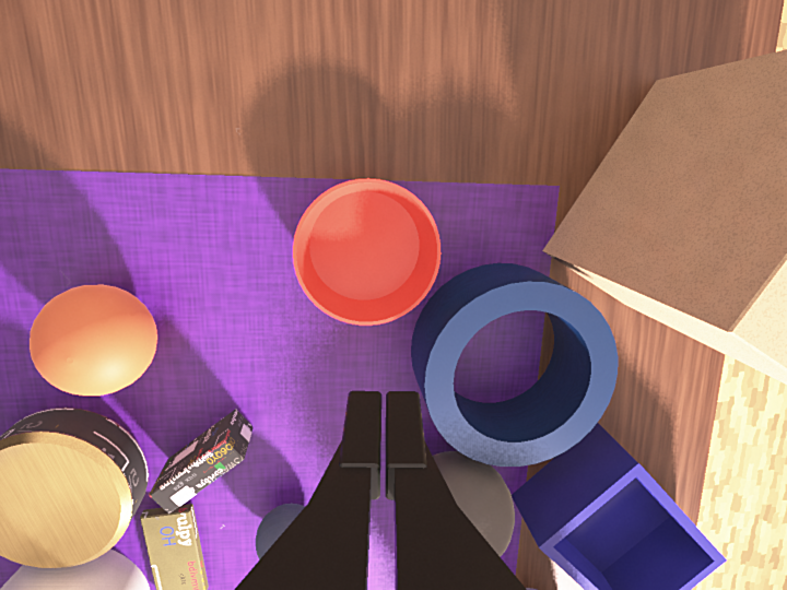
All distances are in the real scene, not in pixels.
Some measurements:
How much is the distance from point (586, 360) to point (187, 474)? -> 22.5 centimeters.
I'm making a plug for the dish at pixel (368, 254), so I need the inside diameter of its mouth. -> 7.3 centimeters.
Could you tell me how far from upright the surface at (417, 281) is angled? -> 16°.
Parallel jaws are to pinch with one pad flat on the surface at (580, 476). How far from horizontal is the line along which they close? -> 0°.
